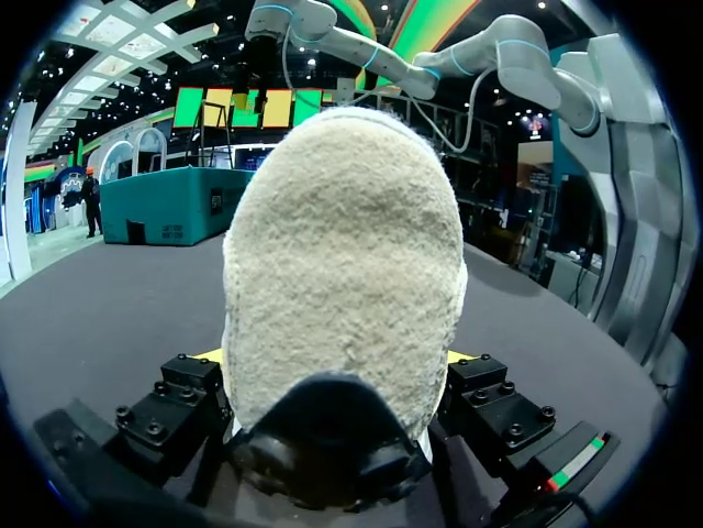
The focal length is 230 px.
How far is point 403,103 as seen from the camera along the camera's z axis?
1855mm

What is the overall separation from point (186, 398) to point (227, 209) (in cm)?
51.4

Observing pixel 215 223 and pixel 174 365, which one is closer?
pixel 174 365

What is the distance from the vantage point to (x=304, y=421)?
44mm

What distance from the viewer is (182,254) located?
30.4 cm

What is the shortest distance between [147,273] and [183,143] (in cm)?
660.5

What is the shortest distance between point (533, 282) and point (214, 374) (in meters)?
0.466

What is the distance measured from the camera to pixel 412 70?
47.8 cm

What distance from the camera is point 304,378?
0.047 meters

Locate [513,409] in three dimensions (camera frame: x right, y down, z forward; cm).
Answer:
(4.9, 4.2, 4.3)

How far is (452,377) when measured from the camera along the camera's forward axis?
0.067 m

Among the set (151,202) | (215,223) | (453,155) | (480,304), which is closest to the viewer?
(480,304)

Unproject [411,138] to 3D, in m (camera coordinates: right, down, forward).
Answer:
(0.019, -0.035, 0.056)

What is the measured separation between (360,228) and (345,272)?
10mm

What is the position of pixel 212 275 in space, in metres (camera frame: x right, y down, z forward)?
(-0.158, 0.014, 0.248)

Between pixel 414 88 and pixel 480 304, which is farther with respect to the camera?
pixel 414 88

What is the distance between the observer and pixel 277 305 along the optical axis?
50mm

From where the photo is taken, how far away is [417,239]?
0.175 feet

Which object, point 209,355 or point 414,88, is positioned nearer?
point 209,355

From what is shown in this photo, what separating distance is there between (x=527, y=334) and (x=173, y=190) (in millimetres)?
536

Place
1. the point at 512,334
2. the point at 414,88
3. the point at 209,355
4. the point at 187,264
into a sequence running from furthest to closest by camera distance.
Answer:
1. the point at 414,88
2. the point at 187,264
3. the point at 512,334
4. the point at 209,355

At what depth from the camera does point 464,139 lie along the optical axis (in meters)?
2.030

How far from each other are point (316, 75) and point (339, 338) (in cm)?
648.9
